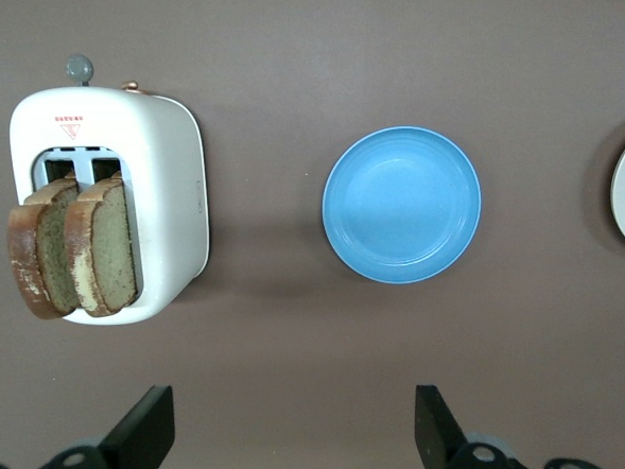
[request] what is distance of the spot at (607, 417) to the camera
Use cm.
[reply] 60 centimetres
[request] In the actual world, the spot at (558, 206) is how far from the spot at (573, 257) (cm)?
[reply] 8 centimetres
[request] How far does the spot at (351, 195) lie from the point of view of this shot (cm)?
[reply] 52 centimetres
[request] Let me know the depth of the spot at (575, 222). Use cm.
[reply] 54 centimetres
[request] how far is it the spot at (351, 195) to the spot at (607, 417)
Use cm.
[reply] 52 centimetres
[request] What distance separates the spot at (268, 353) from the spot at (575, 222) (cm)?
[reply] 45 centimetres
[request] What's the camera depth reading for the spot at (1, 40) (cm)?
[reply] 49 centimetres
